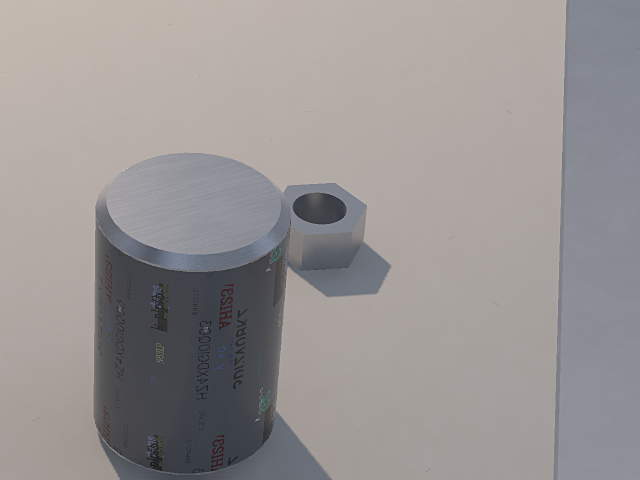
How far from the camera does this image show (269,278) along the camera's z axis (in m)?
0.768

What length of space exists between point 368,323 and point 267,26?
0.832 ft

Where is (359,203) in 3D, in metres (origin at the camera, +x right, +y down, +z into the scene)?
(0.018, -0.017, 0.936)

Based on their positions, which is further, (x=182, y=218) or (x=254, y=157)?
(x=254, y=157)

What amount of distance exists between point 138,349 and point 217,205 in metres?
0.062

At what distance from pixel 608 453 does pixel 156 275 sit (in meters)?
1.481

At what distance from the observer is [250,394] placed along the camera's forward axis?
796mm

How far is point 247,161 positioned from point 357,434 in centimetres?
19.9

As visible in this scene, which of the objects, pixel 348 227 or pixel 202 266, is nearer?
pixel 202 266

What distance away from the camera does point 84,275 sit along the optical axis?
2.989ft

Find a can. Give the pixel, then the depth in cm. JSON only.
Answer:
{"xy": [188, 311], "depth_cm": 75.8}

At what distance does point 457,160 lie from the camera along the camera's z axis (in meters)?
1.006

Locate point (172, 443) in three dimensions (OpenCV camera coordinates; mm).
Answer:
(-57, 79, 797)

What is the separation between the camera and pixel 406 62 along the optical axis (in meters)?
1.077

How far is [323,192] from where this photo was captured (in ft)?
3.085

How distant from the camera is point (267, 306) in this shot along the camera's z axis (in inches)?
30.55

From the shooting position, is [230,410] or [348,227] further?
[348,227]

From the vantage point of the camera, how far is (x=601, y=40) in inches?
112.66
